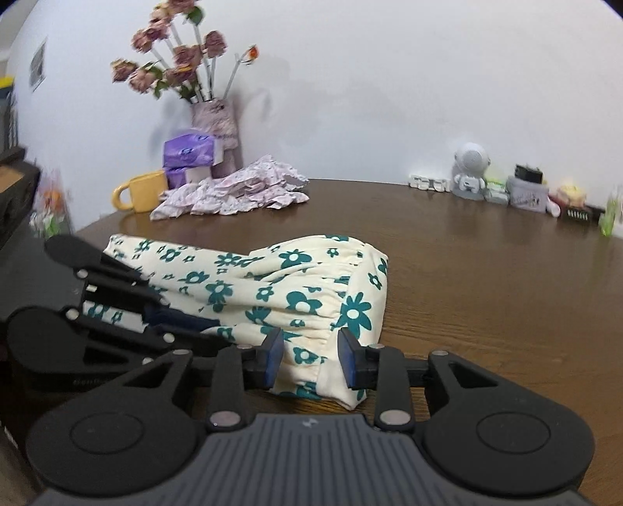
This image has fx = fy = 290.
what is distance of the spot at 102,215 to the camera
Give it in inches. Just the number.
48
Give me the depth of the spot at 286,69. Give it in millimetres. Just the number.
666
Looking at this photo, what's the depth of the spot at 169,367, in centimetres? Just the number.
8
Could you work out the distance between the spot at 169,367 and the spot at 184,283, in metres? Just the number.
0.21
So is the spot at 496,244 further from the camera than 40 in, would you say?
Nope
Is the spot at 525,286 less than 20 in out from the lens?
Yep
